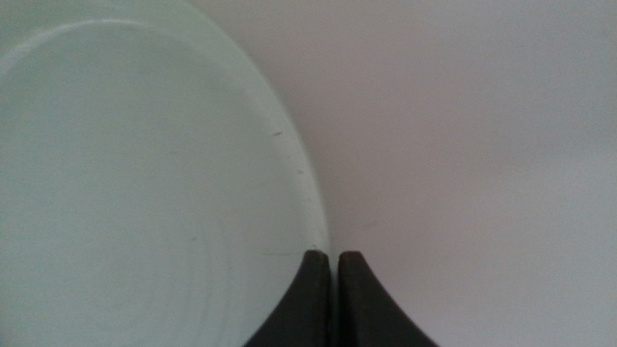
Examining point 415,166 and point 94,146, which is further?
point 94,146

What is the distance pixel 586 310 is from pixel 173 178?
5.65 inches

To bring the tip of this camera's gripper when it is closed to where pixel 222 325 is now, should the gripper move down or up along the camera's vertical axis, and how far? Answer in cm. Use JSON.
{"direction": "down", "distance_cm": 2.2}

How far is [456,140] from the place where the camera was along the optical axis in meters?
0.131

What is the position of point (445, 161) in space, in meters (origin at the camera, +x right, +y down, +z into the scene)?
(0.043, -0.004, 0.131)

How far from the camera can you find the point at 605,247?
0.403 ft

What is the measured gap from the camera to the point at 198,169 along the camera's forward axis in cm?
16.5

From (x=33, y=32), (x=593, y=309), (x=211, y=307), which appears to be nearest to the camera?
(x=593, y=309)

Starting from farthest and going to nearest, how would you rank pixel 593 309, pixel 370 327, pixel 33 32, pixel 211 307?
pixel 33 32 → pixel 211 307 → pixel 593 309 → pixel 370 327

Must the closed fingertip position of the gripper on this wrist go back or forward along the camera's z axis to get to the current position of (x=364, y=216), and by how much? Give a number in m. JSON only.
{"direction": "forward", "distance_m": 0.019}

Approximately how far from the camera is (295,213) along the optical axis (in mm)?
150

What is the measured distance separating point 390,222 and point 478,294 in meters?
0.034

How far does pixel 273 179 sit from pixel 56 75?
0.341ft

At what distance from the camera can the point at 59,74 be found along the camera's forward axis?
0.181m

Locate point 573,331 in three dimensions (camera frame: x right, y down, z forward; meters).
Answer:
(0.078, 0.045, 0.126)

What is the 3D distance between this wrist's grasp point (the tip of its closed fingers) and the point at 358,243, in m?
0.026

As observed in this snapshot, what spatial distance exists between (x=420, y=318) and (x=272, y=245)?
54mm

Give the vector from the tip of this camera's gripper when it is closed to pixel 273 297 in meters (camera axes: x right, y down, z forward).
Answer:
(-0.017, 0.009, 0.030)

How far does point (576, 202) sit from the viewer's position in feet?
0.408

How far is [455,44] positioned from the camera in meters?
0.131

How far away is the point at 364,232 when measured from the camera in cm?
13.9

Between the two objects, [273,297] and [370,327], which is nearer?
[370,327]

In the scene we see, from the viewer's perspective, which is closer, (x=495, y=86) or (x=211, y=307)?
(x=495, y=86)

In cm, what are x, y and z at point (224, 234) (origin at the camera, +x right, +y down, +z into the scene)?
(-2.9, 2.2, 16.2)

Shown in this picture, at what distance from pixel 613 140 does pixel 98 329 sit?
0.634 ft

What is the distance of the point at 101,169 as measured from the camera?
7.08 inches
